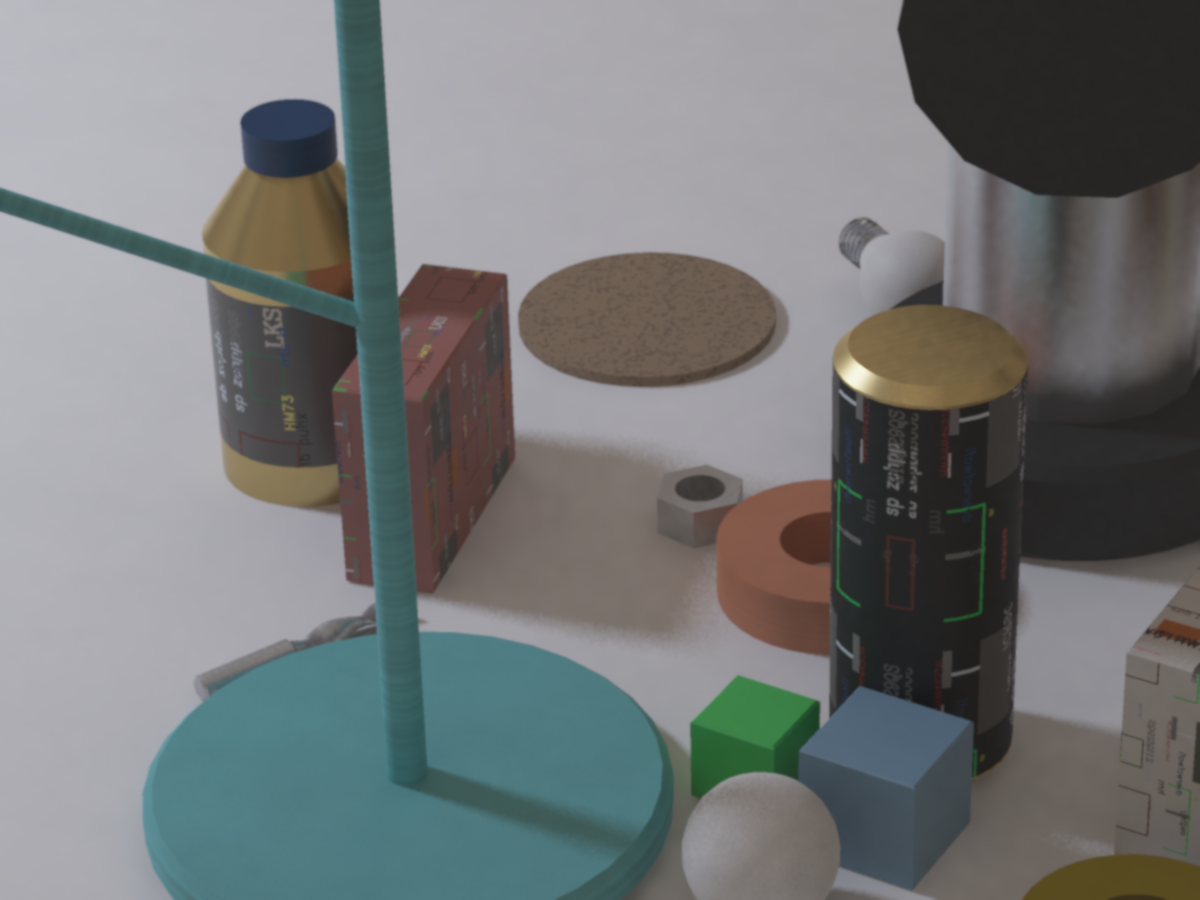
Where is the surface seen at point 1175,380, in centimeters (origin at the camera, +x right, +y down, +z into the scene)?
(18.3, -2.2, 113.7)

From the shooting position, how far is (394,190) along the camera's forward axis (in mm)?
1358

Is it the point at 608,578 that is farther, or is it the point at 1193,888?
the point at 608,578

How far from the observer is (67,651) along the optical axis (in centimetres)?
109.7

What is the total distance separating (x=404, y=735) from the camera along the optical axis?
1.000 metres

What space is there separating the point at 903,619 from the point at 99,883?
235 millimetres

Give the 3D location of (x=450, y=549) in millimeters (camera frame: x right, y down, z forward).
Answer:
(-47, 31, 1129)

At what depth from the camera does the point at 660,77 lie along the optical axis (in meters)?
1.438

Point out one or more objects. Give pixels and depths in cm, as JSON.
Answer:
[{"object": "bulb", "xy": [891, 261], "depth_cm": 123.3}, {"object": "can", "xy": [929, 516], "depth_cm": 97.2}]

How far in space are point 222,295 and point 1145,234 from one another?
0.290m

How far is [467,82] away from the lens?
1.439m

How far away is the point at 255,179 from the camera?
1.126m

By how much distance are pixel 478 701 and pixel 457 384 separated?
11.7 cm

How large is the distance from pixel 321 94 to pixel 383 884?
0.532m

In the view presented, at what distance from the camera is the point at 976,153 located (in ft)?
3.502

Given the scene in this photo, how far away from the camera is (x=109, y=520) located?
116.1cm

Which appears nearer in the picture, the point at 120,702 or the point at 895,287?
the point at 120,702

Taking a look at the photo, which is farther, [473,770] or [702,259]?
[702,259]
